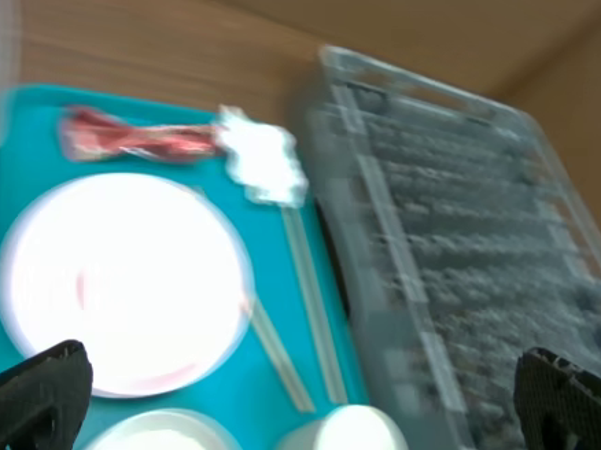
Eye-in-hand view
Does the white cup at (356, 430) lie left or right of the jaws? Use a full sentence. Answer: The side of the gripper that the white cup at (356, 430) is on is the right.
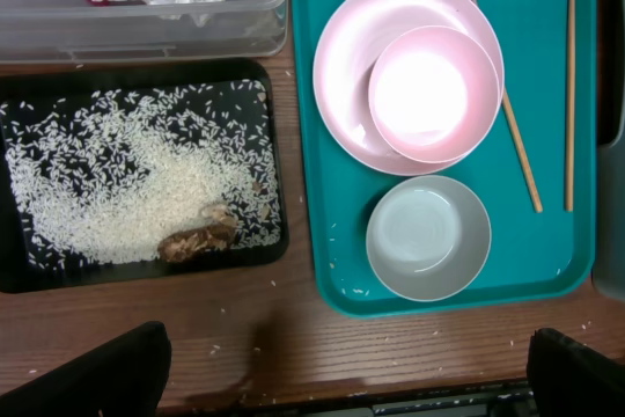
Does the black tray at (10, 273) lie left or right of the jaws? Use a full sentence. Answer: The side of the gripper that the black tray at (10, 273) is on is the left.
